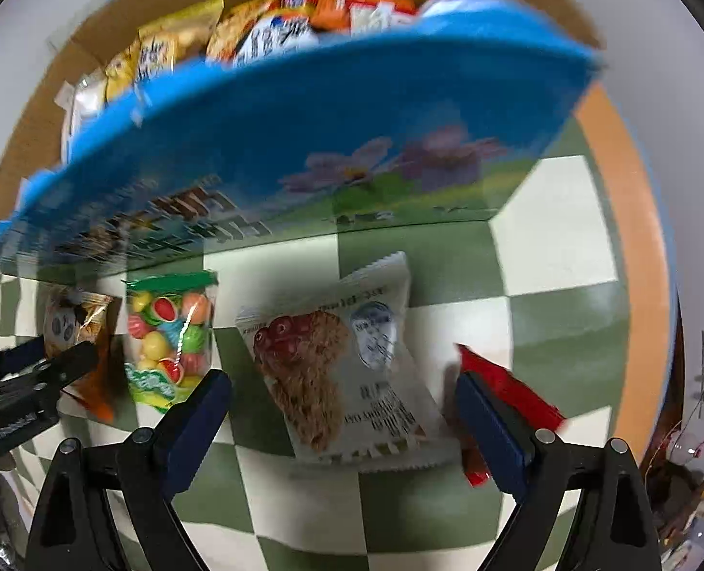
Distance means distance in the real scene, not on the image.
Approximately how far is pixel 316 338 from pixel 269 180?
0.069 metres

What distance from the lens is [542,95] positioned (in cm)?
4.7

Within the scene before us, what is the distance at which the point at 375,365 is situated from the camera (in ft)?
0.386

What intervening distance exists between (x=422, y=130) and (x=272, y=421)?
15.1cm

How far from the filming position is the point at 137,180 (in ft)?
0.213

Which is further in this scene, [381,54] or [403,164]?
[403,164]

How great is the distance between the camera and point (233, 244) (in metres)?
0.142

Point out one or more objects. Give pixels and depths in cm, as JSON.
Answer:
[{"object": "white oat-cookie packet", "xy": [345, 373], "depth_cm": 12.0}, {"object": "green-and-white checked cloth", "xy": [562, 272], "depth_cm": 12.7}]

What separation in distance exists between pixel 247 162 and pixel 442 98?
0.051 meters

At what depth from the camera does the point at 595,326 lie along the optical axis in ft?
0.396

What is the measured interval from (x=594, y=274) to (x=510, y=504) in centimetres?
13.8

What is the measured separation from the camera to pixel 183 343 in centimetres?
14.3

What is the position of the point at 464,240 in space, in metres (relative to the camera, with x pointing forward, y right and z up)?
(0.137, 0.055, 0.022)

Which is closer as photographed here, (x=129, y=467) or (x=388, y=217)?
(x=129, y=467)

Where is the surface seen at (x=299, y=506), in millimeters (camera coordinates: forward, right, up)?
(138, -30, -131)

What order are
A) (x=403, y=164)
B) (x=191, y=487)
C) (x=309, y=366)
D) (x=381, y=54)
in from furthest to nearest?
(x=191, y=487) > (x=309, y=366) > (x=403, y=164) > (x=381, y=54)

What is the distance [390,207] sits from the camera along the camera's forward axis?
115mm

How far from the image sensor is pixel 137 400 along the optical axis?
14.8 cm
